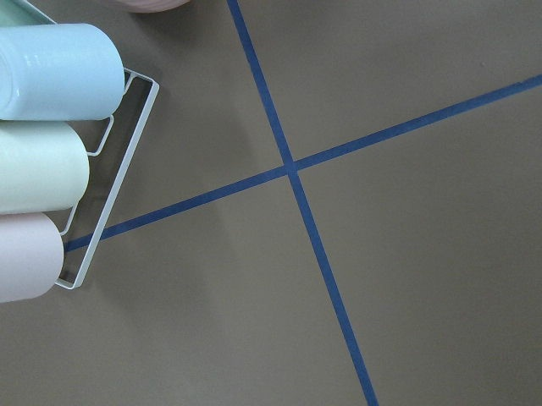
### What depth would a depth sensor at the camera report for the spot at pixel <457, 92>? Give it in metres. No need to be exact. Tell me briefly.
Roughly 0.38 meters from the viewpoint.

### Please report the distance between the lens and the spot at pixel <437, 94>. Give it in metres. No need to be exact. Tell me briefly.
About 0.38 meters from the camera.

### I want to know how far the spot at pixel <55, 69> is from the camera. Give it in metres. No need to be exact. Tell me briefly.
Depth: 0.27 meters.

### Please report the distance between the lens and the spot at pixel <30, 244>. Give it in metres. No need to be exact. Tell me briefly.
About 0.30 meters.

